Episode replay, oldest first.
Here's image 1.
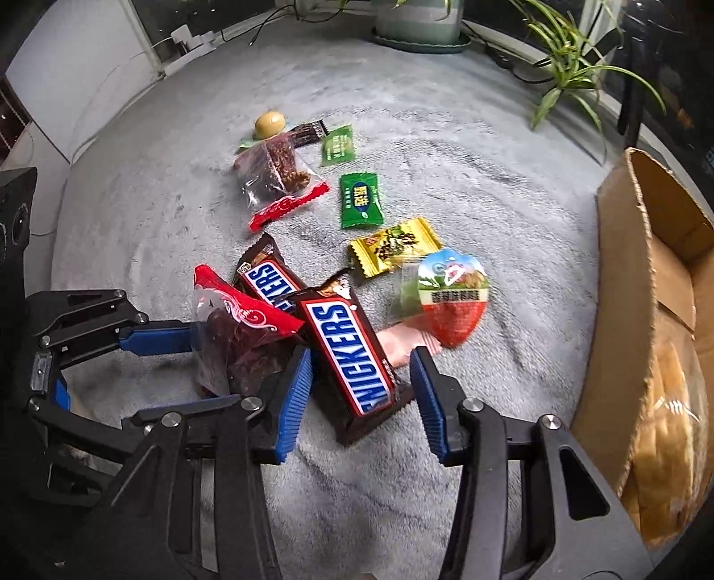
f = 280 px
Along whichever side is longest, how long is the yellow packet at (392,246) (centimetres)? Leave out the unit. 5.3
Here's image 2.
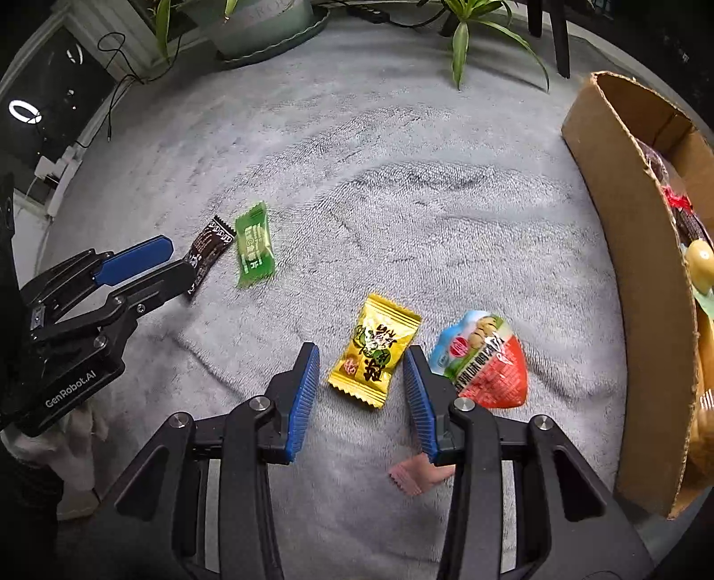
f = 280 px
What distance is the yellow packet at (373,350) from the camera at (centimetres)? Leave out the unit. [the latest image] 12.2
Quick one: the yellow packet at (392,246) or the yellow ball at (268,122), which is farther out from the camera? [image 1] yellow ball
